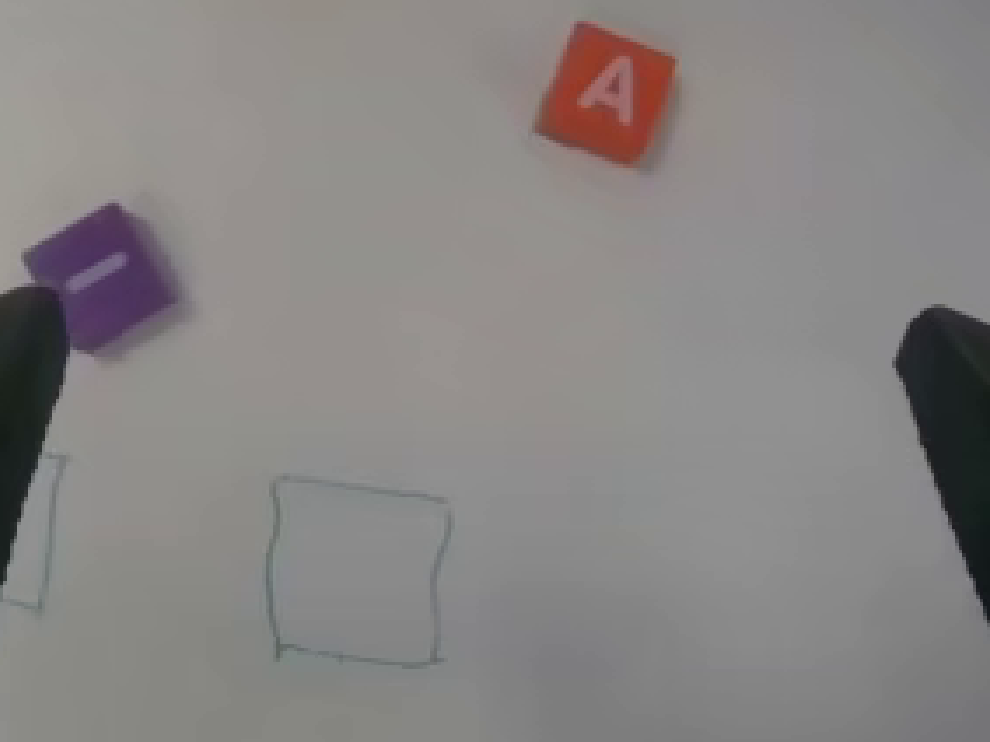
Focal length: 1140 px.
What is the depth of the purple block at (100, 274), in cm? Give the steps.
Actual span ≈ 3.2 cm
Edges: (71, 225), (132, 327)
Span in pixels = sqrt((132 - 71)^2 + (327 - 225)^2) = 119 px
Depth = focal length * actual span / span in pixels = 1140 * 3.2 / 119 = 30.7 cm
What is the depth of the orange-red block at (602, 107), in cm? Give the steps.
Actual span ≈ 3.2 cm
Edges: (587, 149), (628, 41)
Span in pixels = sqrt((628 - 587)^2 + (149 - 41)^2) = 116 px
Depth = focal length * actual span / span in pixels = 1140 * 3.2 / 116 = 31.4 cm
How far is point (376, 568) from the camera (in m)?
0.321
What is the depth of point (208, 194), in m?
0.323
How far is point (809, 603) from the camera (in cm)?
32.6
